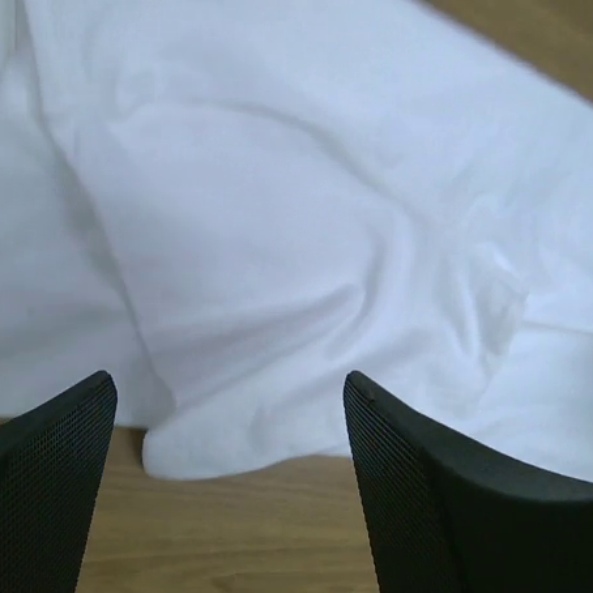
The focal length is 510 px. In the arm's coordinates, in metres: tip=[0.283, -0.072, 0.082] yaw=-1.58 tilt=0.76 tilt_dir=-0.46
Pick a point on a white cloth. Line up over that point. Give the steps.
White cloth: at (225, 203)
Spot straight below the gripper: (175, 340)
Error right in the image ≈ 0.021 m
Error up in the image ≈ 0.052 m
Image right, in the arm's axes = (cos(yaw), sin(yaw)) = (cos(-1.58), sin(-1.58)) = (-0.009, -1.000)
Image up, in the arm's axes = (-sin(yaw), cos(yaw)) = (1.000, -0.009)
Move = error right × image right + error up × image up = 0.021 × (-0.009, -1.000) + 0.052 × (1.000, -0.009) = (0.052, -0.021) m
Goal = tip + move = (0.283, -0.072) + (0.052, -0.021) = (0.335, -0.093) m
Length of the move = √(0.052² + (-0.021)²) = 0.056 m
Already lined up (within 0.02 m)? 0.056 ≥ 0.02, so no
